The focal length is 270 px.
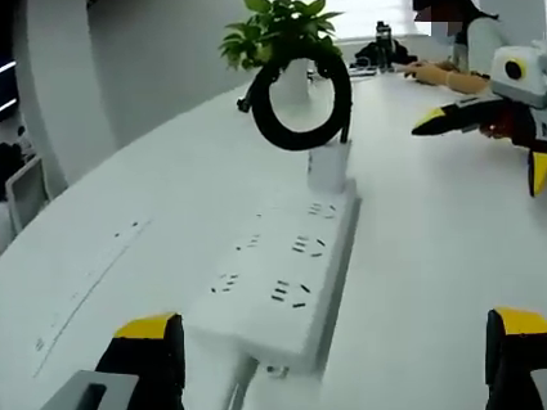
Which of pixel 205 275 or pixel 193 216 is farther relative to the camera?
pixel 193 216

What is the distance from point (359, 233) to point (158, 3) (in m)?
3.06

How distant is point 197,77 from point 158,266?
2572 mm

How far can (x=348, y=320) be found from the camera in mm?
169

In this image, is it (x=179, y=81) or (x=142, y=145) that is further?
(x=179, y=81)

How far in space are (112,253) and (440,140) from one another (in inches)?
19.66

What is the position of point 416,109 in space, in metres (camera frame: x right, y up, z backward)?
(0.296, 0.203, -0.493)

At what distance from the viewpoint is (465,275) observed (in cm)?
16.3

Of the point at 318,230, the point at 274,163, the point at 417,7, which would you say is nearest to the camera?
the point at 318,230

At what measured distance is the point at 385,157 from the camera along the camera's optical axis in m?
0.35

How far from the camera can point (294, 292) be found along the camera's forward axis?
0.555ft

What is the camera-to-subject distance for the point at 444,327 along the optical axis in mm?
138

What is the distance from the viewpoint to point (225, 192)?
1.218 ft

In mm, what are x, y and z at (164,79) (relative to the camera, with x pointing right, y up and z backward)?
(-1234, 1298, -2541)

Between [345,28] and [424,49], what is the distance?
65.1cm

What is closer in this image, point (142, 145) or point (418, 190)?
point (418, 190)

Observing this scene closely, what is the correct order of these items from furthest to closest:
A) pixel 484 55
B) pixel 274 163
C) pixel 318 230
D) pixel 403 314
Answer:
pixel 484 55, pixel 274 163, pixel 318 230, pixel 403 314

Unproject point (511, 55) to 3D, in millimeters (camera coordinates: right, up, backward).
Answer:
(247, 163, -175)

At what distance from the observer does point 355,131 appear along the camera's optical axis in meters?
0.45

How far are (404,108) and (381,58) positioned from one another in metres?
0.68

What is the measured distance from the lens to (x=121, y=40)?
2.45m

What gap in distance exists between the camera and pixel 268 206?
10.12 inches

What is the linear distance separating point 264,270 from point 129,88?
345.9 cm
